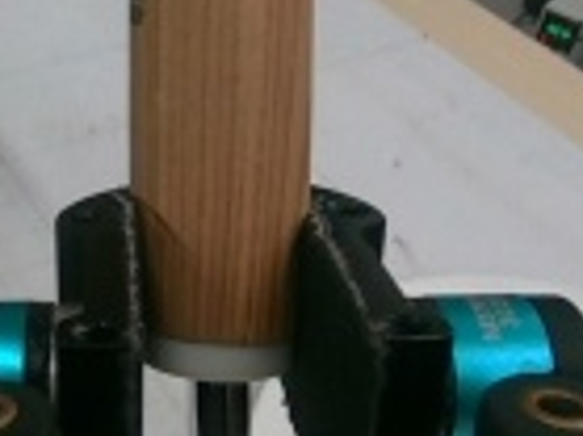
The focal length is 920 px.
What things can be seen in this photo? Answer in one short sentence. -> A wood-grained cylinder with a pale base, black gripper fingers, shiny teal parts, a whitish surface and a light wooden strip are in view.
Depth estimate for the spot at pixel (90, 350), please. -> Roughly 7.1 centimeters.
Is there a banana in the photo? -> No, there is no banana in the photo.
Can you tell how far the spot at pixel (73, 106) is from the camera? -> Roughly 43.7 centimeters.
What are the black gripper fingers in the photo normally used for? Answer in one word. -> Gripping
Can you tell how far the point located at (224, 48) is from the camera? -> Roughly 8.9 centimeters.
